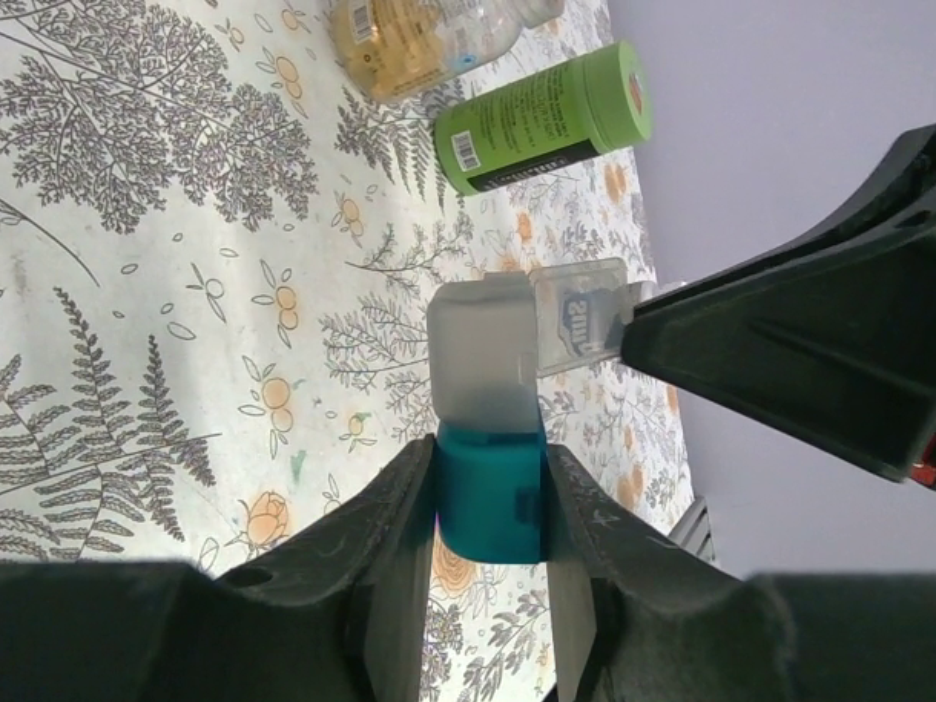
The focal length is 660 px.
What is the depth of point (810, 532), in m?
0.744
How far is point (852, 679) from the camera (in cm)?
3.1
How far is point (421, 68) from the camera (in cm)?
29.0
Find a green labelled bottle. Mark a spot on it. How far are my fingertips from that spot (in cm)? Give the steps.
Where the fingertips would meet: at (487, 458), depth ~ 14.9 cm
Green labelled bottle: at (568, 114), depth ~ 32.2 cm
Forward = object depth - fingertip depth = 32.2 - 14.9 = 17.3 cm
Right of the fingertips ~ 3.7 cm
Down from the fingertips ~ -14.6 cm
Total distance = sqrt(forward**2 + right**2 + down**2) = sqrt(17.3**2 + 3.7**2 + (-14.6)**2) = 22.9 cm
